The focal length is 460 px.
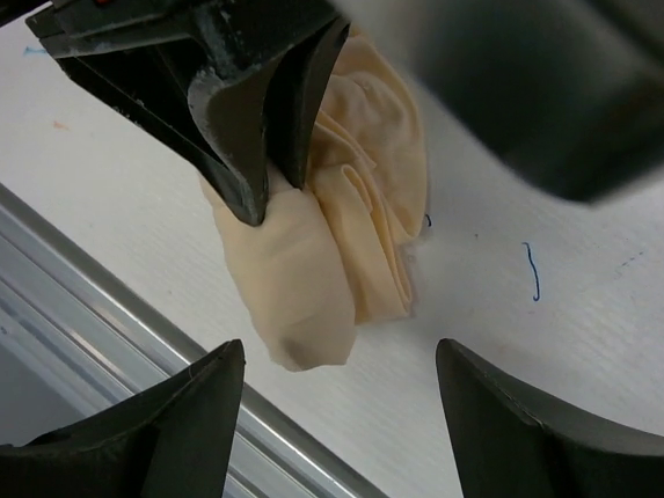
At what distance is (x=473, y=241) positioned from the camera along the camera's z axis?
0.575ft

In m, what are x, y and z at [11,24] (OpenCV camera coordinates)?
(-0.153, -0.107, 0.222)

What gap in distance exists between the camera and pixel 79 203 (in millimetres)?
241

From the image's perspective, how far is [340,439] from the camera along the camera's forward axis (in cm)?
22.8

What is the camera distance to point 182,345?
0.24 m

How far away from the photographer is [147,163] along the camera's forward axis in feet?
0.71

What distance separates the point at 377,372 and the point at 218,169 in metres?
0.12

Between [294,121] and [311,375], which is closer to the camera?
[294,121]

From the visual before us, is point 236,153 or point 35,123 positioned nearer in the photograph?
point 236,153

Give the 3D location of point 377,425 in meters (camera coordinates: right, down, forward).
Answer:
(0.022, 0.085, 0.217)

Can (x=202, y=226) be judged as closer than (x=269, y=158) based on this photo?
No

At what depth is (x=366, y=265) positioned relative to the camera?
0.18 metres

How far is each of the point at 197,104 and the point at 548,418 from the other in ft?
0.30

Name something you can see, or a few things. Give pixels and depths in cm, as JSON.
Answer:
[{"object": "wrinkled pale-peach fabric underwear", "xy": [299, 276], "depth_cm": 16.1}]

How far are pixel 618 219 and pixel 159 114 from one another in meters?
0.15

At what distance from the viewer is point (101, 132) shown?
0.727 ft

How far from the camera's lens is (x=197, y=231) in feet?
0.72

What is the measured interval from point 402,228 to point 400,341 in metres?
0.05
